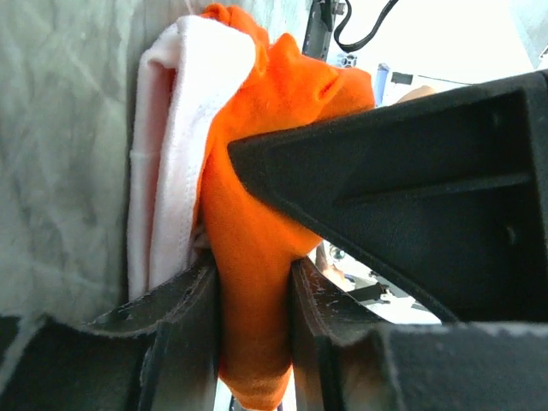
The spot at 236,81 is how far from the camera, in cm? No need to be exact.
10 centimetres
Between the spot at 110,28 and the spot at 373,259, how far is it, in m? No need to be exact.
0.09 metres
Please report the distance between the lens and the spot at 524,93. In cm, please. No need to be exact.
9 centimetres
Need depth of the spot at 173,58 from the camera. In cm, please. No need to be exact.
9 centimetres
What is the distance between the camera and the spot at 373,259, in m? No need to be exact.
0.11 metres
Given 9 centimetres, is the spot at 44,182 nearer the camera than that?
Yes
